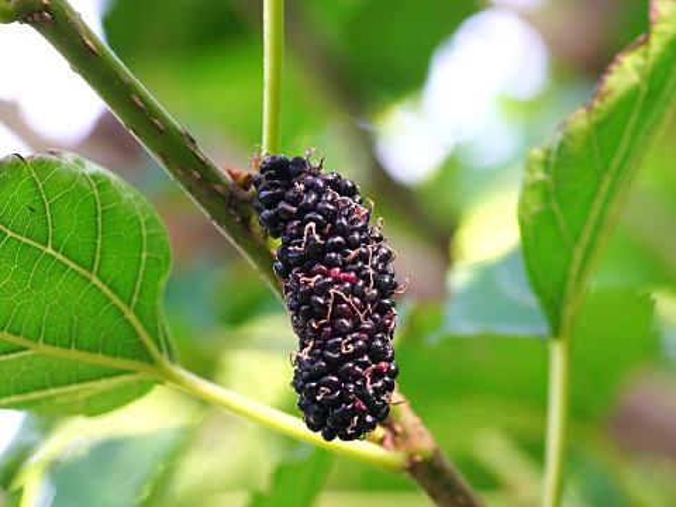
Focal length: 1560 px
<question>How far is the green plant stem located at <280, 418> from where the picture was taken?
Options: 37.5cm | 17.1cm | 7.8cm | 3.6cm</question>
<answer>17.1cm</answer>
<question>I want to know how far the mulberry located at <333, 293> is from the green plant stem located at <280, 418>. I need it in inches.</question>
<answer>0.9in</answer>
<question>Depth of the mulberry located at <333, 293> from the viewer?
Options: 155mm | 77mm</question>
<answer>155mm</answer>
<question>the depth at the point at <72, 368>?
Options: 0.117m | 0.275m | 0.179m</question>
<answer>0.179m</answer>
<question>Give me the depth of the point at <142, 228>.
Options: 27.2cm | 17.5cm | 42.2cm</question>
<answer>17.5cm</answer>
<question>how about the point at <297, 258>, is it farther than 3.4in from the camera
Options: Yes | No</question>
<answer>Yes</answer>
